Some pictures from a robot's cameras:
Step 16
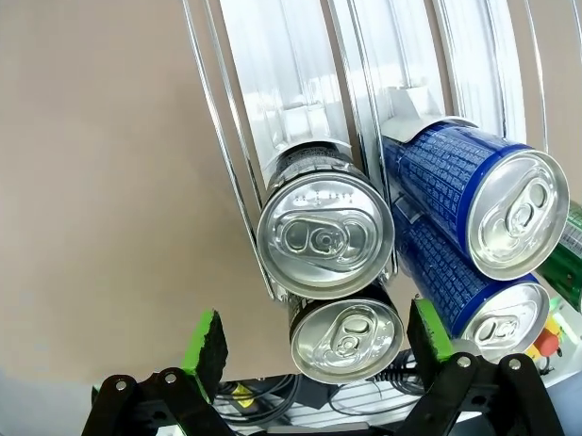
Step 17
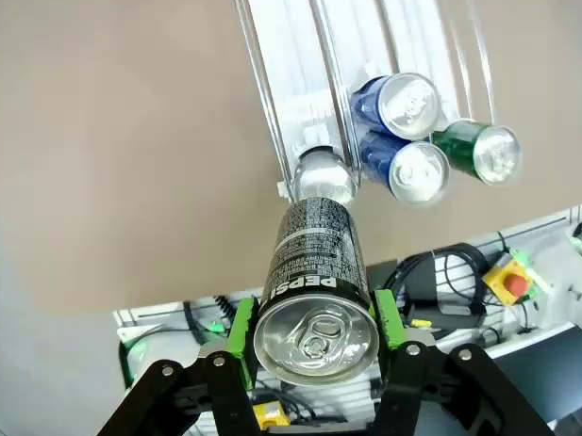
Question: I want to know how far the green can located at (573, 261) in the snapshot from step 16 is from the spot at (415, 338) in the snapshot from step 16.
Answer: approx. 9.8 centimetres

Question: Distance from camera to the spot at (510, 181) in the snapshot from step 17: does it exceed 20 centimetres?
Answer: yes

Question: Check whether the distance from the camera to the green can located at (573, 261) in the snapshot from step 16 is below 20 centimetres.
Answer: yes

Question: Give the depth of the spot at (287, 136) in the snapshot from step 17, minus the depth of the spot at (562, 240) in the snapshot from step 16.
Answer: 23.5 centimetres

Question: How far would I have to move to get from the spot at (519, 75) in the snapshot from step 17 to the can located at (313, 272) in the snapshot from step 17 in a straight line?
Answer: approx. 42.1 centimetres

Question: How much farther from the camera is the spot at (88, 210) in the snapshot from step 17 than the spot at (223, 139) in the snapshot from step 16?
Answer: 18.1 centimetres

